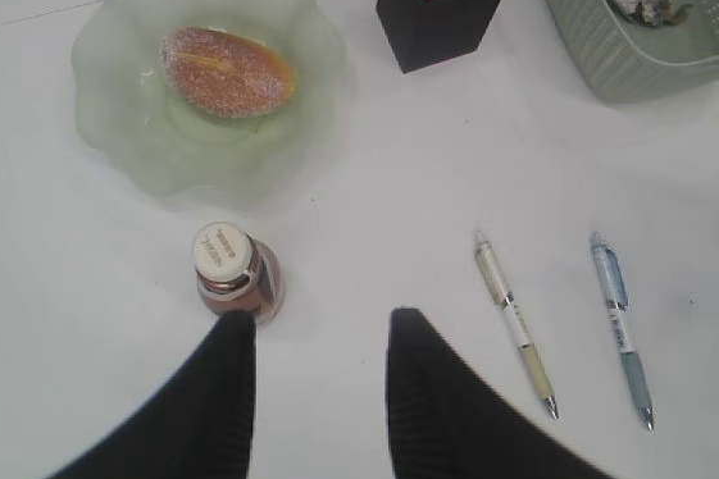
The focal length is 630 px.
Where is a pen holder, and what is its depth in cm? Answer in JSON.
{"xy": [435, 30], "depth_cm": 50.2}
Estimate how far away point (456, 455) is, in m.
0.07
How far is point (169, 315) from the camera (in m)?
0.49
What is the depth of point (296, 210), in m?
0.52
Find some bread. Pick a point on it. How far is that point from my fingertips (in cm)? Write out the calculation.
Where the fingertips would meet: at (321, 355), depth ≈ 12.0 cm
Bread: at (230, 76), depth ≈ 49.3 cm
Forward = object depth - fingertip depth = 49.3 - 12.0 = 37.3 cm
Right of the fingertips ≈ -6.4 cm
Down from the fingertips ≈ -12.0 cm
Distance = √(forward² + right² + down²) = √(37.3² + (-6.4)² + (-12.0)²) = 39.7 cm
